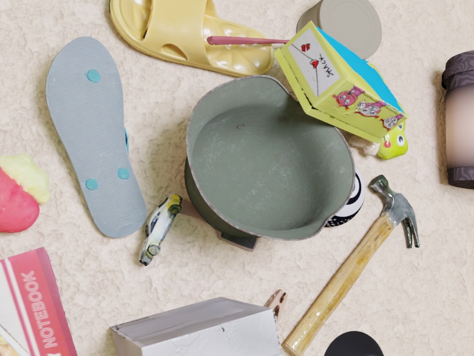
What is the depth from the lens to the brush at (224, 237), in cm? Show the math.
Edges: (181, 207), (254, 248)
True span across the line of sight ≈ 12.4 cm
Apparent span = √((254 − 181)² + (248 − 207)²) = 84 px
Focal length ≈ 560 px
Distance = focal length × true span ÷ apparent span = 560 × 12.4 ÷ 84 = 82.7 cm
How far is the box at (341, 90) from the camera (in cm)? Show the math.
Edges: (290, 39), (381, 142)
True span across the line of sight ≈ 20.8 cm
Apparent span = √((381 − 290)² + (142 − 39)²) = 137 px
Distance = focal length × true span ÷ apparent span = 560 × 20.8 ÷ 137 = 85.0 cm
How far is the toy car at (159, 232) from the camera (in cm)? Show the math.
Edges: (176, 194), (140, 263)
True span across the line of sight ≈ 10.6 cm
Apparent span = √((176 − 140)² + (263 − 194)²) = 78 px
Distance = focal length × true span ÷ apparent span = 560 × 10.6 ÷ 78 = 76.1 cm
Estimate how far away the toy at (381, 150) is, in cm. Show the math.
Edges: (348, 143), (405, 127)
True span across the line of sight ≈ 10.2 cm
Apparent span = √((405 − 348)² + (143 − 127)²) = 59 px
Distance = focal length × true span ÷ apparent span = 560 × 10.2 ÷ 59 = 96.8 cm
